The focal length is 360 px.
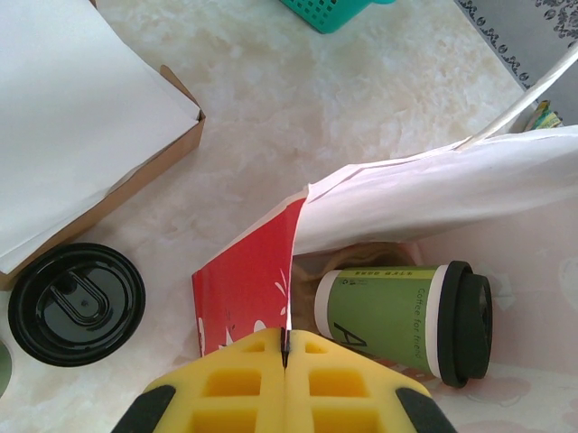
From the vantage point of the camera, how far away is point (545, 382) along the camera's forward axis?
0.200 metres

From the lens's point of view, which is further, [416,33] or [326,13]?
[416,33]

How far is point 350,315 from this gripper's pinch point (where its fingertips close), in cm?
18.6

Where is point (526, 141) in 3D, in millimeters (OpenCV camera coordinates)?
(98, -32, 142)

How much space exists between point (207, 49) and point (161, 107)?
122mm

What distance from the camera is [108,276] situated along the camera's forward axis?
0.281m

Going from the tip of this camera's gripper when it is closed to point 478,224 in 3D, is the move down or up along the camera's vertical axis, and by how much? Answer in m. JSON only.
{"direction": "up", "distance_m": 0.031}

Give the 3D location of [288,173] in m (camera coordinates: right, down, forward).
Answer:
(0.006, -0.049, 0.380)

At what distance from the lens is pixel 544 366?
0.673ft

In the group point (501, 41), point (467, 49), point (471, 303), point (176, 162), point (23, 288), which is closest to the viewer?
point (471, 303)

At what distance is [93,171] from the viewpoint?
0.274 metres

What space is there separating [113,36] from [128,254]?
191 millimetres

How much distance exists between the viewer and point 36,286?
0.841ft

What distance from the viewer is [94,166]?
27.5 centimetres

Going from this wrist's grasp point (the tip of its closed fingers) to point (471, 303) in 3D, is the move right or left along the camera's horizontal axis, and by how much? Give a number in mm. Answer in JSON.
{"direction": "right", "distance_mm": 111}

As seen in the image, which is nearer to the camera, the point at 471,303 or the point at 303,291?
the point at 471,303

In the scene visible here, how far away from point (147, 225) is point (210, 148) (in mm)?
98

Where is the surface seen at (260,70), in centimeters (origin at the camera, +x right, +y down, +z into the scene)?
(-2.5, -16.6, 39.6)

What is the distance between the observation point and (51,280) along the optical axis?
26.6 centimetres

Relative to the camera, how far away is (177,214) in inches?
13.12

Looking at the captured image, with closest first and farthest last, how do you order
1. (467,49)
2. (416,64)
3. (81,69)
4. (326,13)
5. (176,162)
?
(81,69)
(176,162)
(326,13)
(416,64)
(467,49)

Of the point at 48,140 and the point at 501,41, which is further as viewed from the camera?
the point at 501,41

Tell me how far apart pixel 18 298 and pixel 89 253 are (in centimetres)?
5.4

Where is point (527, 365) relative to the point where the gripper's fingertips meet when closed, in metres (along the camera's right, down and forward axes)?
(0.146, 0.054, 0.117)

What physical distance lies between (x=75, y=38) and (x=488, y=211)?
348 millimetres

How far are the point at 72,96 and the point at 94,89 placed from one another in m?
0.018

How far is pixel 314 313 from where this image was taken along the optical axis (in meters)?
0.318
